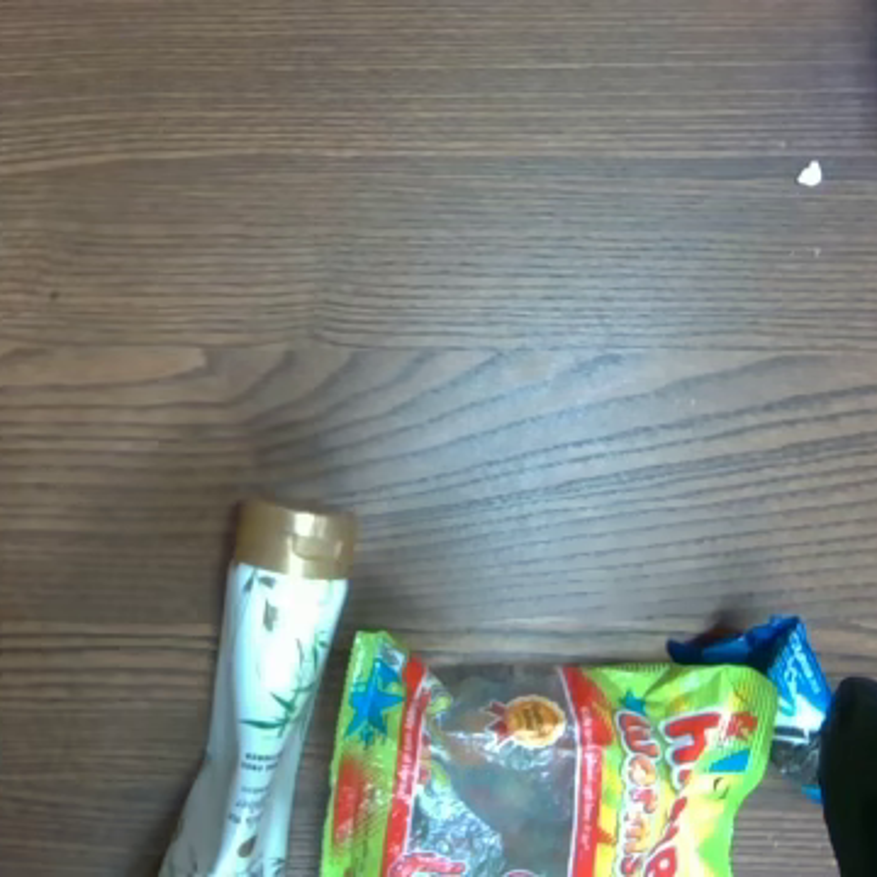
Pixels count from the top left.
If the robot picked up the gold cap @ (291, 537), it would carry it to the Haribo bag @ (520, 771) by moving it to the right in the frame.
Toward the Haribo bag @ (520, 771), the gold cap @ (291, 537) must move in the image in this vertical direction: down.
